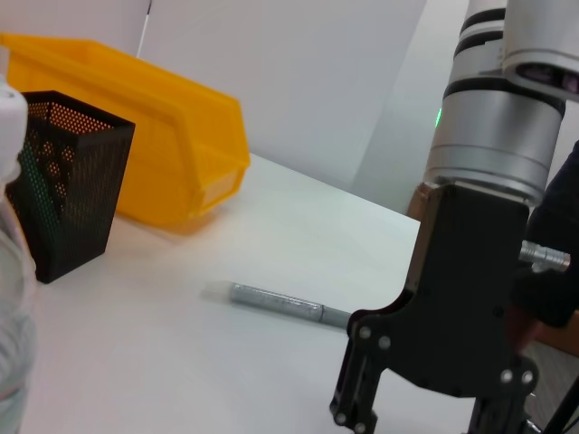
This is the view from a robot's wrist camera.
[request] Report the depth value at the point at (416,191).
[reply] ~256.6cm
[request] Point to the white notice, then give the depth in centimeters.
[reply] not in this picture
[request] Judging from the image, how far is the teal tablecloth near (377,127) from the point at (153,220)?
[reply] can't see any teal tablecloth
